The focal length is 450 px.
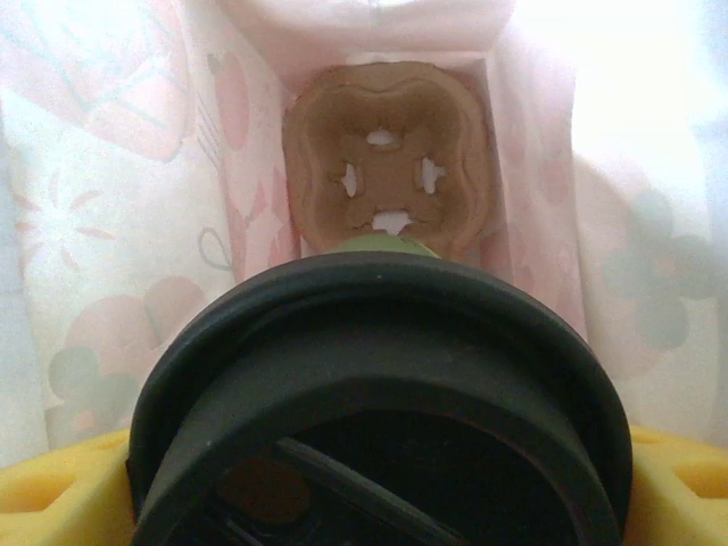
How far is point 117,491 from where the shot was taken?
0.07m

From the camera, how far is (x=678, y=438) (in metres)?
0.08

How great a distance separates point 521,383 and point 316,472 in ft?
0.11

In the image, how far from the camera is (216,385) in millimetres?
71

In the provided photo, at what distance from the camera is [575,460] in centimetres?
6.1

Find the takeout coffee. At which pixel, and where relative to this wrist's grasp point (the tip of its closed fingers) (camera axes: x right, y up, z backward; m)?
[377, 331], offset (0.000, 0.027, 0.027)

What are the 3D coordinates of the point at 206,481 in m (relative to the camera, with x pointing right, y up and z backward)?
(-0.022, -0.029, -0.060)

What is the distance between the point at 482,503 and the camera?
0.07 m

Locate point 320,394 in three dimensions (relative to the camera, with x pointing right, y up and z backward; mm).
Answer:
(-6, -16, -58)

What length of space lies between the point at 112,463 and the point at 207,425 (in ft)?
0.07

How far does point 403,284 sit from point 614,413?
0.137 ft

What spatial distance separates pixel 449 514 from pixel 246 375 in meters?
0.04

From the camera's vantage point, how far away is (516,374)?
6.7cm

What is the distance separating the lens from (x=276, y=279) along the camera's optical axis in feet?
0.23

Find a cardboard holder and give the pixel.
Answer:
(387, 160)

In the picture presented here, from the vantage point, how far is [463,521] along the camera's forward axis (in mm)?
75
